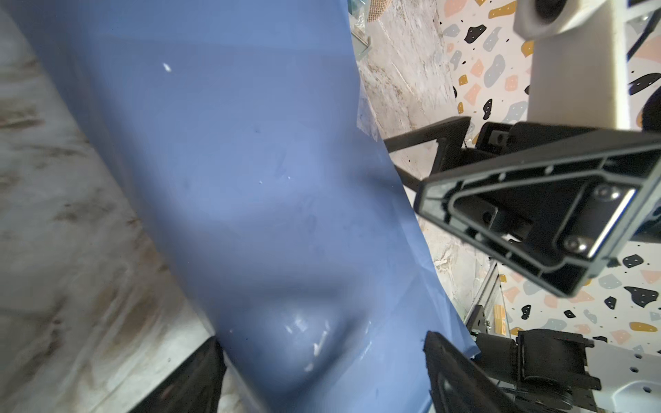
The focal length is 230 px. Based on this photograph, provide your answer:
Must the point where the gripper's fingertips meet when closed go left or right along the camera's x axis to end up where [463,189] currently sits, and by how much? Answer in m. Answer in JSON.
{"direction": "right", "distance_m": 0.058}

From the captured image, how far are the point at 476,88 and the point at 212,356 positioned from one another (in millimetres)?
738

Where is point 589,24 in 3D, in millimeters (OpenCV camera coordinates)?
(119, -82, 105)

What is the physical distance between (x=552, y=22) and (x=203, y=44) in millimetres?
160

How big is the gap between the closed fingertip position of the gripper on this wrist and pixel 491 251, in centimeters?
8.4

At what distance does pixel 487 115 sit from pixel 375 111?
454mm

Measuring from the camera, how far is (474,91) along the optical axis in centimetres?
58.3

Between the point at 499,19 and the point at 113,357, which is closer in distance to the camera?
the point at 113,357

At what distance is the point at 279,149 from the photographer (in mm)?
96

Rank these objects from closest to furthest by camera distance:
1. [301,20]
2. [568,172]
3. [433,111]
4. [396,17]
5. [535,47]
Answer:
[568,172], [301,20], [535,47], [396,17], [433,111]

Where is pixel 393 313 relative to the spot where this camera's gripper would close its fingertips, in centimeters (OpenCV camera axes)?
(3.9, 0.0, 3.9)

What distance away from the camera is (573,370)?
29.3 centimetres

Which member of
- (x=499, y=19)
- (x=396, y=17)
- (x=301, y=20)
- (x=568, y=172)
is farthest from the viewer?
(x=499, y=19)

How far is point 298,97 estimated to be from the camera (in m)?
0.104

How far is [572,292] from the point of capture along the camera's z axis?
10.0 centimetres

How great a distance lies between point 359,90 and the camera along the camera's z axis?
13.2 centimetres

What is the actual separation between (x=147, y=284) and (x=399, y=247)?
14.1 cm

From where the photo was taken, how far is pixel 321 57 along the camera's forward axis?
0.377ft

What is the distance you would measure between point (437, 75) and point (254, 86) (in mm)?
527

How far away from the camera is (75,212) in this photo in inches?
4.26

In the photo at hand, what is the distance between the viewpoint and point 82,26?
0.066 meters

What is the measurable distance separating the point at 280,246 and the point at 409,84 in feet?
1.283

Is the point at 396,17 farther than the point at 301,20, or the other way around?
the point at 396,17

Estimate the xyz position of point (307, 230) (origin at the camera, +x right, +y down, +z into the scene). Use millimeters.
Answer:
(-8, 5, 101)

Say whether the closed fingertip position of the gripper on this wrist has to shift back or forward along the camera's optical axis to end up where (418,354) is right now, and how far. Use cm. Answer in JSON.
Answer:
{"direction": "forward", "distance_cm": 4.9}

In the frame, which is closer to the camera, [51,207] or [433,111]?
[51,207]

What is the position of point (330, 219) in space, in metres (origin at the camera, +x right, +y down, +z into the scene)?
(0.002, 0.001, 0.109)
